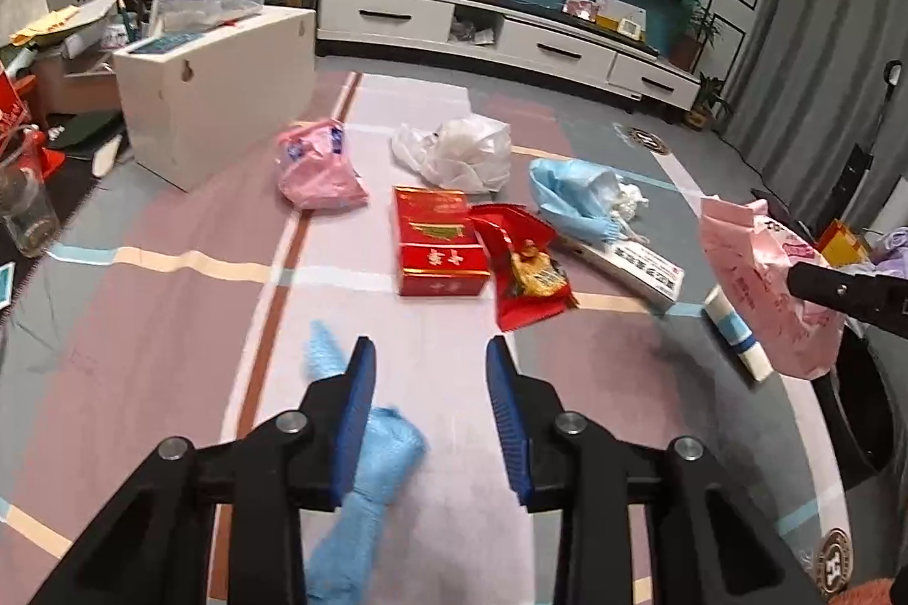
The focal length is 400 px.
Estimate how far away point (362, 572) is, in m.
0.130
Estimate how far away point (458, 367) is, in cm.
22.5
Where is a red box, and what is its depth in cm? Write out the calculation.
Position in the image: (438, 246)
Edge pixels: (398, 243), (476, 239)
Span in pixels = √((476 - 398)² + (243 - 239)²) = 78 px
Real span ≈ 5.3 cm
Distance from the camera = focal length · real span / span in pixels = 400 · 5.3 / 78 = 27.2 cm
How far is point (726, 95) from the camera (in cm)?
199.9
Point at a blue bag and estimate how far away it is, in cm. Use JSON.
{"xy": [575, 194], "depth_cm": 28.6}
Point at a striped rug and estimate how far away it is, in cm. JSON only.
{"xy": [184, 299], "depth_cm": 21.9}
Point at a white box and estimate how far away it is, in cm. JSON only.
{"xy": [217, 90], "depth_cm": 27.2}
